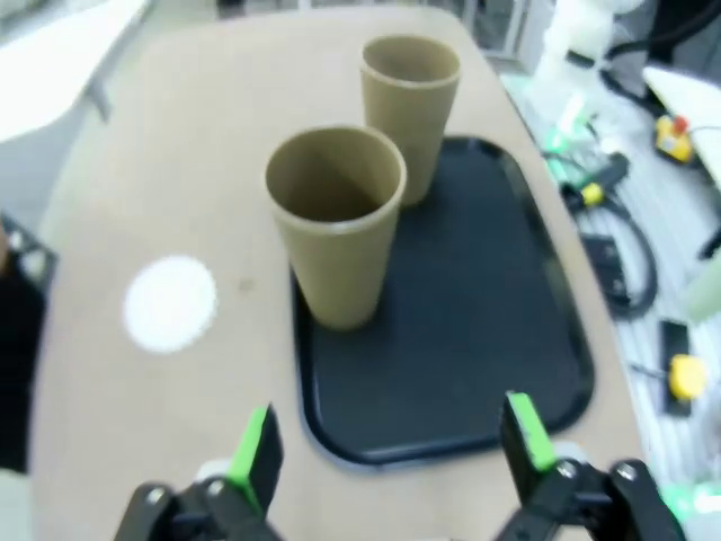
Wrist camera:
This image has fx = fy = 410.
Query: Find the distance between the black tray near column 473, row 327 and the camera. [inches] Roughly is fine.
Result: 14 in.
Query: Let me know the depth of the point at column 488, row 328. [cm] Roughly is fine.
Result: 36 cm.
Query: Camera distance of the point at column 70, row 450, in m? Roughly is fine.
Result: 0.30 m.
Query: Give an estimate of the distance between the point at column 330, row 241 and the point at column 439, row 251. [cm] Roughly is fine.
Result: 20 cm.
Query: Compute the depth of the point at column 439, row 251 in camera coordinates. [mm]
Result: 401 mm.
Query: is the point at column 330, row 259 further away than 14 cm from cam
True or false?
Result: True.
